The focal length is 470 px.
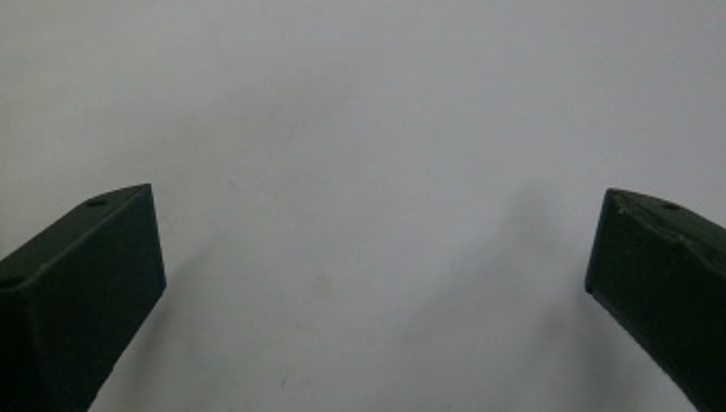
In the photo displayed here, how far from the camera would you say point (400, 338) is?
0.10 metres

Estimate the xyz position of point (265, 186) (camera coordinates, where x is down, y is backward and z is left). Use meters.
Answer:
(-0.005, -0.116, 0.025)

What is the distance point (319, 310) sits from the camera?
10.3cm

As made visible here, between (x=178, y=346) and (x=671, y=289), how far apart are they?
91mm

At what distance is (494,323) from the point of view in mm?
104

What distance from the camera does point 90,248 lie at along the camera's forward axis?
67mm

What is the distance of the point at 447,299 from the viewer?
4.15 inches

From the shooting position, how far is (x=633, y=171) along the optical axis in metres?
0.12

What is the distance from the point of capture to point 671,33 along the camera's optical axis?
5.95 inches

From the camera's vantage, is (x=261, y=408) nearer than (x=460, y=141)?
Yes

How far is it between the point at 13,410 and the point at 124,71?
0.10 metres

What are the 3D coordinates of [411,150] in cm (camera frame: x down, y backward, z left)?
(-1.5, -12.4, -1.3)

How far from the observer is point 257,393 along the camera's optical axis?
9.4 centimetres

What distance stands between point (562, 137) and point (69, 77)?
0.14 metres

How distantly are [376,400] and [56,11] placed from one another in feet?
0.48

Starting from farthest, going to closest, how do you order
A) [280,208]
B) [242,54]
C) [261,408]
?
[242,54]
[280,208]
[261,408]

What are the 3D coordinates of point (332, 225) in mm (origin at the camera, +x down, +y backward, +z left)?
(5, -112, 8)

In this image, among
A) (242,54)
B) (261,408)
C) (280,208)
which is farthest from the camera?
(242,54)

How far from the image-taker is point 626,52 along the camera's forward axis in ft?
0.48

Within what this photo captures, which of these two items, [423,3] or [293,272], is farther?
[423,3]

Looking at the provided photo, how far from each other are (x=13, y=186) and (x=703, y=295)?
143mm
